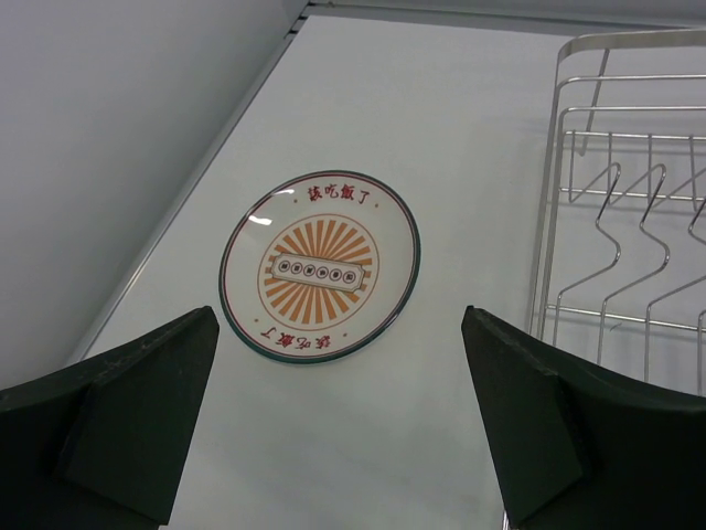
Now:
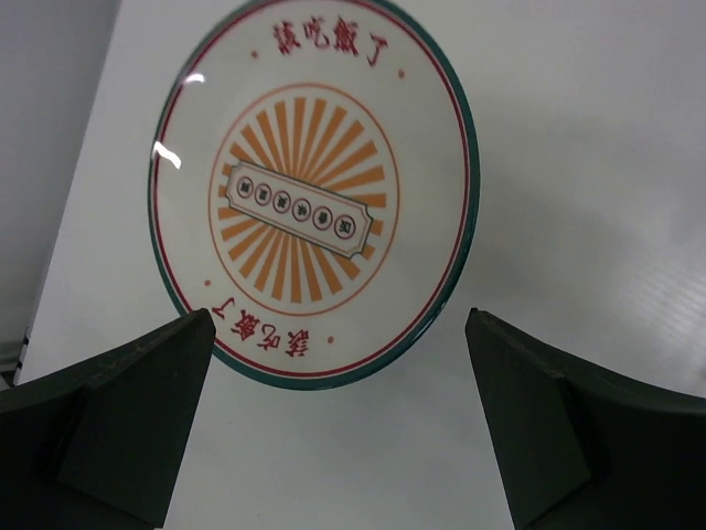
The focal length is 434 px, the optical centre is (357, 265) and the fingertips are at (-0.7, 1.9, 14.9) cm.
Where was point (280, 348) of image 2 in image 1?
[311, 346]
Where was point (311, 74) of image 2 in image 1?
[327, 209]
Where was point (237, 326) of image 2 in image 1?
[279, 341]
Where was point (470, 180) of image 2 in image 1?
[416, 247]
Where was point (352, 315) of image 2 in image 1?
[356, 321]
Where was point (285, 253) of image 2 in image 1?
[311, 297]
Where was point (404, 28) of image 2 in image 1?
[378, 186]
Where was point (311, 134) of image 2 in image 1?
[327, 236]
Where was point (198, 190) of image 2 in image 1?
[252, 271]
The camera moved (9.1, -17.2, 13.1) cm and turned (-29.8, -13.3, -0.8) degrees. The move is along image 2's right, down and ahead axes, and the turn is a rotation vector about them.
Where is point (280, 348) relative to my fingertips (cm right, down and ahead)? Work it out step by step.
Same point in image 1: (311, 346)
Lens distortion: small
Without the rotation = (311, 346) rotated by (29.8, 13.3, 0.8) degrees = (415, 112)
Disparity in y = 112 - 348 = -236 px
Pixels from centre = 112 - 265 = -153 px
Depth = (focal length * move down - pixels from centre * move ahead) / disparity = (434 * (-17.2) - (-153) * 13.1) / (-236) = (-7464.8 - (-2004.3)) / (-236) = -5460.5 / (-236) = 23.1 cm
Right of the camera = (x - centre x) * depth / focal length = (280 - 357) * 23.1 / 434 = -4.1 cm
Down from the camera = (y - centre y) * depth / focal length = (348 - 265) * 23.1 / 434 = 4.4 cm
From the fingertips = (right, down, depth) - fingertips = (-4.1, 4.4, 23.1) - (-0.7, 1.9, 14.9) = (-3.4, 2.5, 8.2) cm
Between the fingers? no
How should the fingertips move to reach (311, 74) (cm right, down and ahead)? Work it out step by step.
Same point in image 1: (327, 209)
Lens distortion: small
Without the rotation = (327, 209) rotated by (29.8, 13.3, 0.8) degrees = (439, -68)
Disparity in y = -68 - 74 = -142 px
Pixels from centre = -68 - 265 = -333 px
Depth = (focal length * move down - pixels from centre * move ahead) / disparity = (434 * (-17.2) - (-333) * 13.1) / (-142) = (-7464.8 - (-4362.3)) / (-142) = -3102.5 / (-142) = 21.8 cm
Right of the camera = (x - centre x) * depth / focal length = (311 - 357) * 21.8 / 434 = -2.3 cm
Down from the camera = (y - centre y) * depth / focal length = (74 - 265) * 21.8 / 434 = -9.6 cm
From the fingertips = (right, down, depth) - fingertips = (-2.3, -9.6, 21.8) - (-0.7, 1.9, 14.9) = (-1.6, -11.5, 6.9) cm
Between the fingers? no
